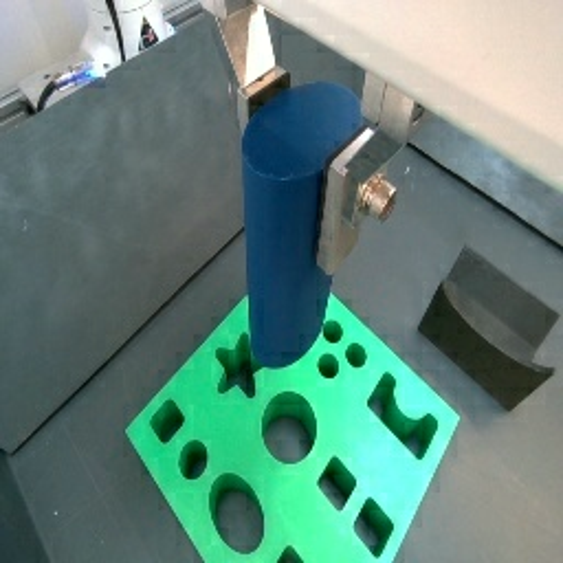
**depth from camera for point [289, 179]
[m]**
I'd say 0.110 m.

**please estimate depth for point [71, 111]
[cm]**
It's 31.3 cm away.

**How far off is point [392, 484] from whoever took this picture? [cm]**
That's 30.6 cm.

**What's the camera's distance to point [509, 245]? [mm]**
I'd say 498 mm.

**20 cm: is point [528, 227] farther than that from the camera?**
yes

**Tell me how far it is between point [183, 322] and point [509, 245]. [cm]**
About 46.8 cm apart.

